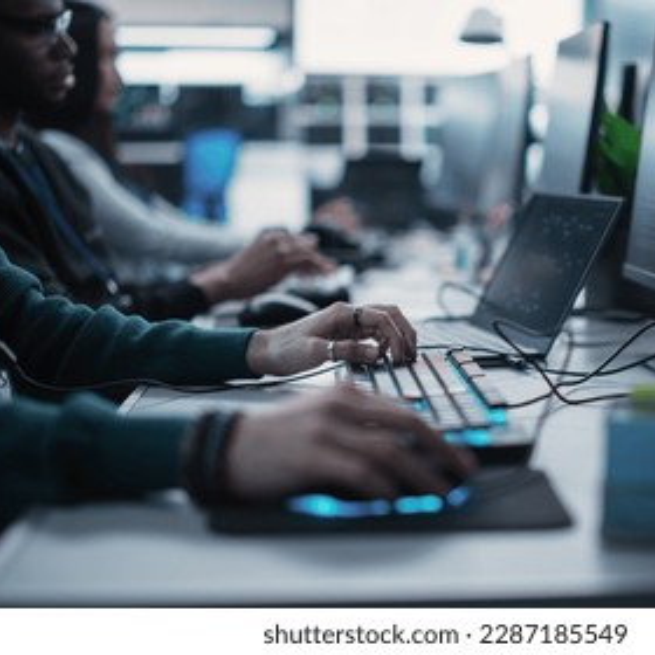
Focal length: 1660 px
the laptop @ 532,279 to the computer monitor @ 574,111 dist	0.49 metres
distance camera to the laptop @ 532,279	2.18 metres
the computer monitor @ 574,111 distance to camera	2.59 metres
